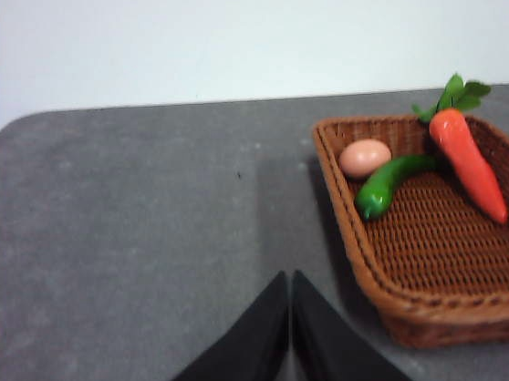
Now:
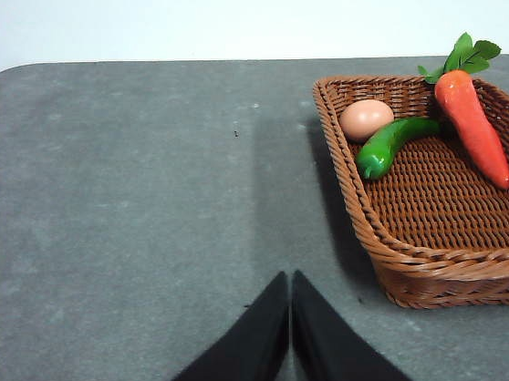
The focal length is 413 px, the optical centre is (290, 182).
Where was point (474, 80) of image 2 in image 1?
[467, 118]
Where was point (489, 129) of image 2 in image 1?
[484, 166]
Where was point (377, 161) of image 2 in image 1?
[376, 201]
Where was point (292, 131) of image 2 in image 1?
[293, 170]
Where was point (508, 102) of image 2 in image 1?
[501, 138]
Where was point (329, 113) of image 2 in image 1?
[328, 156]
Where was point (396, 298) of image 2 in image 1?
[399, 339]
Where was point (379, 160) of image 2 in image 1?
[378, 200]
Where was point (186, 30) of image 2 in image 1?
[189, 75]
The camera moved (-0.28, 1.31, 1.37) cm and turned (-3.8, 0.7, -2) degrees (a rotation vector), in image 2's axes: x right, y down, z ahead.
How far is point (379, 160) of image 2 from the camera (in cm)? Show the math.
Same point in image 1: (378, 200)
Lens distortion: small
With the camera's turn undone = (378, 200) rotated by (3.8, -0.7, 2) degrees = (372, 176)
Parallax in y = 176 - 160 = 16 px
Pixels from centre = 176 - 182 = -6 px
Depth = (focal length * move down - pixels from centre * move ahead) / parallax = (413 * 1.31 - (-6) * 1.37) / 16 = (541.03 - (-8.22)) / 16 = 549.25 / 16 = 34.3 cm
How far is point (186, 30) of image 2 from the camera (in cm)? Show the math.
Same point in image 1: (189, 75)
Lens distortion: small
With the camera's turn undone = (189, 75) rotated by (3.8, -0.7, 2) degrees = (186, 41)
Parallax in y = 41 - 30 = 11 px
Pixels from centre = 41 - 182 = -141 px
Depth = (focal length * move down - pixels from centre * move ahead) / parallax = (413 * 1.31 - (-141) * 1.37) / 11 = (541.03 - (-193.17)) / 11 = 734.2 / 11 = 66.7 cm
